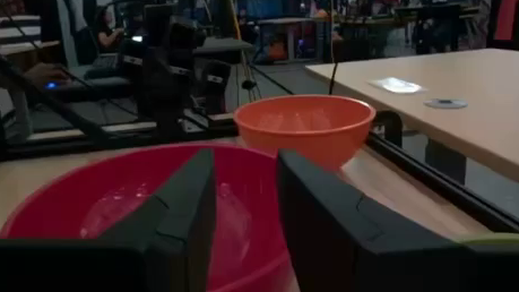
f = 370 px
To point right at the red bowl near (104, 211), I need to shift 12cm left and 19cm down.
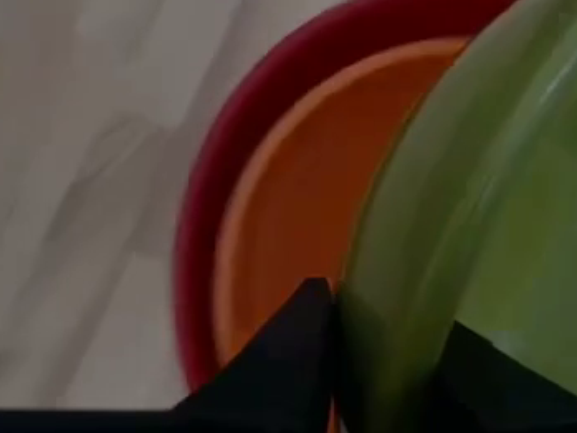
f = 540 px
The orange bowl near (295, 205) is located 13cm from the end effector's fingertips.
